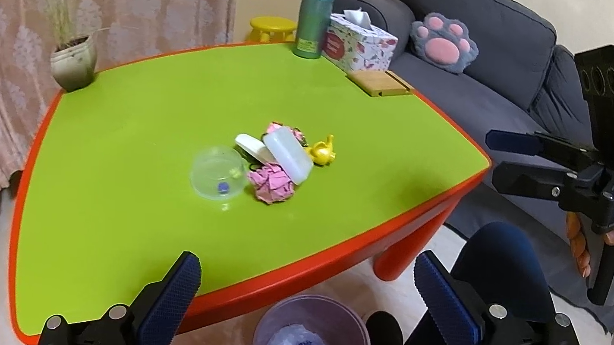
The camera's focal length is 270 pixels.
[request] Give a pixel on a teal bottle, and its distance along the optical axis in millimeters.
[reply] (311, 23), 480mm
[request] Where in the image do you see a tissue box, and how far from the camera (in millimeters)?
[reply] (359, 42), 452mm
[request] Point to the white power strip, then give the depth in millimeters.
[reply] I can't see the white power strip here.
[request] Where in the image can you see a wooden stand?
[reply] (380, 83)
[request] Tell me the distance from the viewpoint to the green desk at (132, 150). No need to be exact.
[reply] Approx. 268mm
